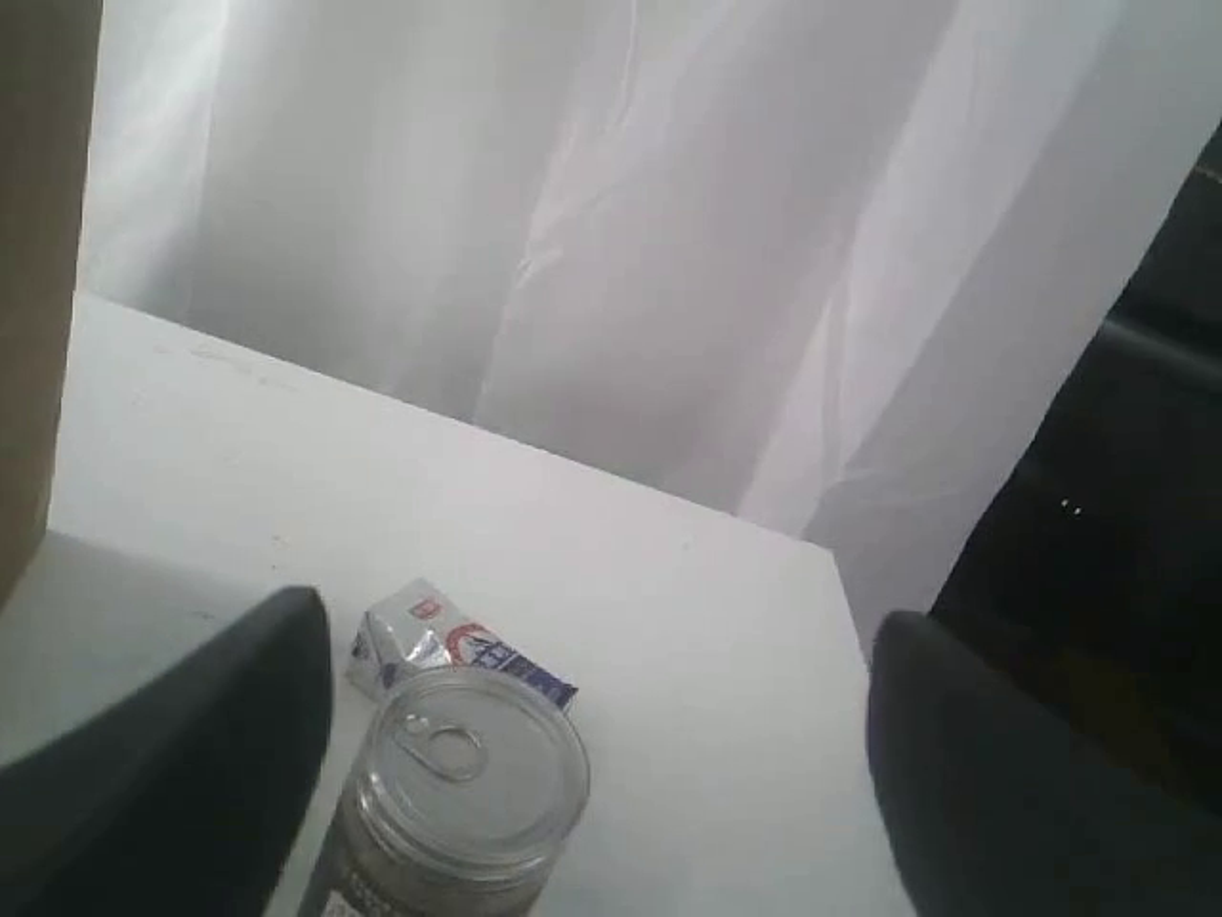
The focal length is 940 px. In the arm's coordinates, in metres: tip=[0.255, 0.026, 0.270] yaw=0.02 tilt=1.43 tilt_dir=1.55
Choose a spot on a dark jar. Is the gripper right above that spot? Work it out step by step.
Dark jar: at (461, 805)
Going straight down, the gripper lands: below the picture
Error right in the picture ≈ 0.007 m
Error up in the picture ≈ 0.107 m
Picture right, in the arm's axes = (cos(yaw), sin(yaw)) = (cos(0.02), sin(0.02)) = (1.000, 0.020)
Picture up, in the arm's axes = (-sin(yaw), cos(yaw)) = (-0.020, 1.000)
Move = error right * picture right + error up * picture up = 0.007 * (1.000, 0.020) + 0.107 * (-0.020, 1.000) = (0.005, 0.107) m
Goal = tip + move = (0.255, 0.026) + (0.005, 0.107) = (0.260, 0.133) m
Distance to move = sqrt(0.005^2 + 0.107^2) = 0.107 m
Lined up (within 0.02 m)? 0.107 >= 0.02, so no
